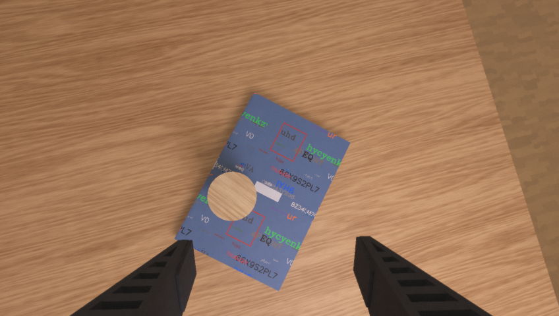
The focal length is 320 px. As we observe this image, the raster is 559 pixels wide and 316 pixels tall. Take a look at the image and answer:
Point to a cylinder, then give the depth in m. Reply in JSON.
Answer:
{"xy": [231, 196], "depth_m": 0.297}

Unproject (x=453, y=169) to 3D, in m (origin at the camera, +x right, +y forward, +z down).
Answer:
(0.233, 0.421, 0.015)

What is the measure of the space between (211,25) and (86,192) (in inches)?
10.18

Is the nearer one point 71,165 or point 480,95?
point 71,165

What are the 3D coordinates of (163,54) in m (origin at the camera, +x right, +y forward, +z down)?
(-0.147, 0.400, -0.131)

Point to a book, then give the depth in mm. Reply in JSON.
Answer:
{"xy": [283, 185], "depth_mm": 381}

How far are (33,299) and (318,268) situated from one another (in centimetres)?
32.8

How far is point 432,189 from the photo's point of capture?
1.362 ft

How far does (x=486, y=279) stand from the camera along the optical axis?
40.9 centimetres

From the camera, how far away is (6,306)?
354 millimetres

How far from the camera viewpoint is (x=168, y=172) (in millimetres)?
385

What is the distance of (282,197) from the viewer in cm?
37.9

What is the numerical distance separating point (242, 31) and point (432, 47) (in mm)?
260

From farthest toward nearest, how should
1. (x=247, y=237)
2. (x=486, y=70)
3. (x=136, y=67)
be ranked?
(x=486, y=70)
(x=136, y=67)
(x=247, y=237)

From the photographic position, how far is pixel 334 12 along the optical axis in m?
0.428

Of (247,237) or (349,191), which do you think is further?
(349,191)

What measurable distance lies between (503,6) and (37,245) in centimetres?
175.7

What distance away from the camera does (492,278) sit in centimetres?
41.0

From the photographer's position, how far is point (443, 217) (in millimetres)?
413
